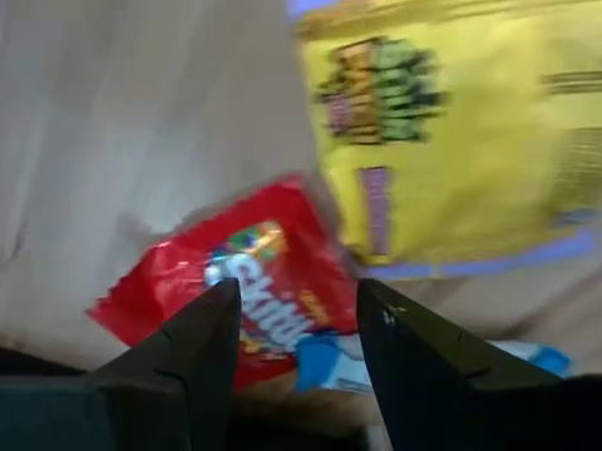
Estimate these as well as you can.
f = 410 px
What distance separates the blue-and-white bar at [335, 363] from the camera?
14.5 cm
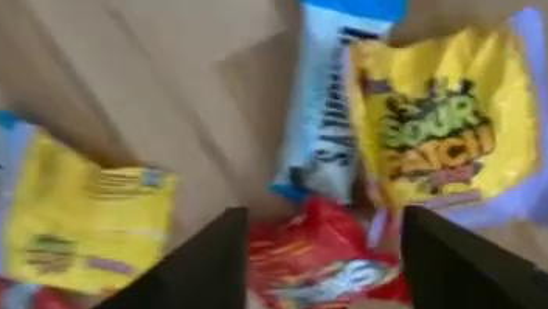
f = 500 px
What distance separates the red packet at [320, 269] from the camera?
20.1 cm
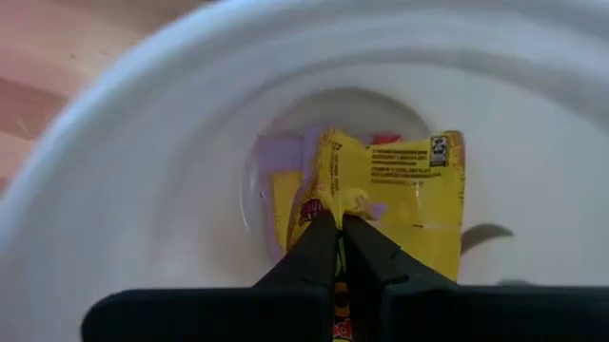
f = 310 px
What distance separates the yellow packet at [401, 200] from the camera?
11.3 cm
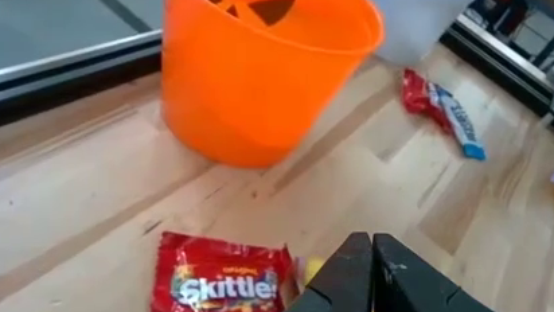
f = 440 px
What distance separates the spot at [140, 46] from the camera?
35.5 cm
